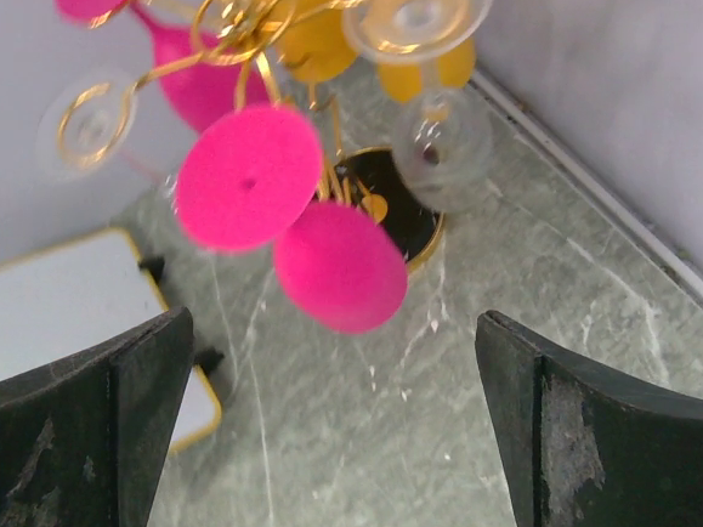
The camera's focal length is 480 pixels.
the rack seen at x=392, y=211 camera distance ... 51.1cm
point x=327, y=464 camera distance ... 46.8cm
point x=267, y=74 camera distance ... 29.6cm
point x=419, y=340 camera distance ... 47.9cm
point x=544, y=313 camera distance ... 45.1cm
point x=300, y=28 camera distance ... 38.2cm
depth at point x=38, y=85 ... 47.9cm
point x=216, y=230 distance from viewpoint ... 21.2cm
